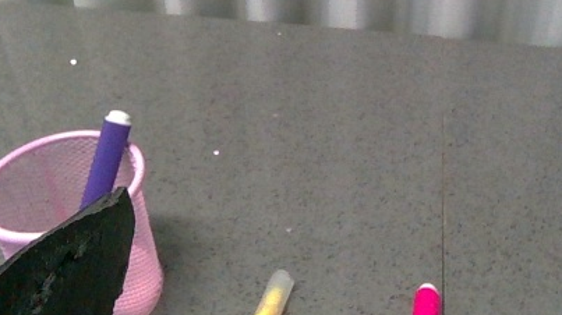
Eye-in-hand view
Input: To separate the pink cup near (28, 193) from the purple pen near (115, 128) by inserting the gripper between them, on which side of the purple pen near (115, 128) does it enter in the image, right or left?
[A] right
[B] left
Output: [B] left
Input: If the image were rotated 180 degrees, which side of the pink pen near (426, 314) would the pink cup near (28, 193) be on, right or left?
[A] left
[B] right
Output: [B] right
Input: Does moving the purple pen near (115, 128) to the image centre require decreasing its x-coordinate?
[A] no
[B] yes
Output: [A] no
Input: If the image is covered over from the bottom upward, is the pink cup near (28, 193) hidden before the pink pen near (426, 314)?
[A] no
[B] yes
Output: [A] no
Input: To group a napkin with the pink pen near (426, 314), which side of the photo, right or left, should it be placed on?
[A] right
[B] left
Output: [A] right
